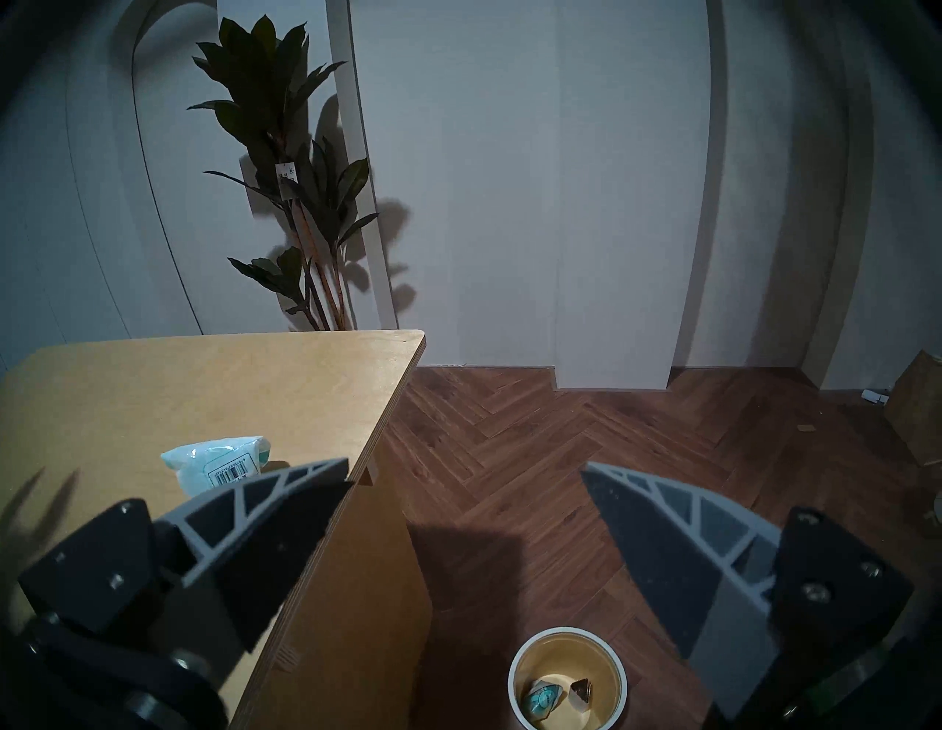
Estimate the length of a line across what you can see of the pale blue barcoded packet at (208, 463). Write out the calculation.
Real size ≈ 7.8 cm
Opposite edges: (176, 475), (268, 441)
Size in pixels = √((268 − 176)² + (475 − 441)²) = 98 px
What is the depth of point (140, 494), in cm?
28.3
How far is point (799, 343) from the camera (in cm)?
152.2
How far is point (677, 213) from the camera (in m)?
1.195
